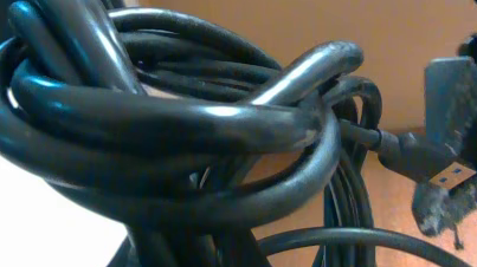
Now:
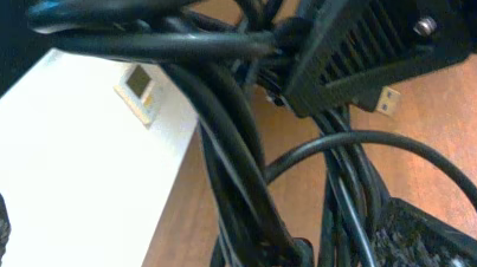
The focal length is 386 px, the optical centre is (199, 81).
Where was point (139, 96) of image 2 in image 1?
hidden
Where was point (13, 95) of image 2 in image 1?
hidden
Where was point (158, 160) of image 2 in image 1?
hidden
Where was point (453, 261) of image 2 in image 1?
on the gripper
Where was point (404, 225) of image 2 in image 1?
on the gripper
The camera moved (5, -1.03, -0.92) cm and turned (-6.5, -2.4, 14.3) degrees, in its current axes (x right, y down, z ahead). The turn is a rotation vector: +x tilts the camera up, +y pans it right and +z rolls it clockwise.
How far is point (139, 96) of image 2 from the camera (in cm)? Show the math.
In image 1: hidden, so can't triangulate
Estimated depth ≈ 87.6 cm
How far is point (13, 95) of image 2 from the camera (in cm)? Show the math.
In image 1: hidden, so can't triangulate
Estimated depth ≈ 67.1 cm
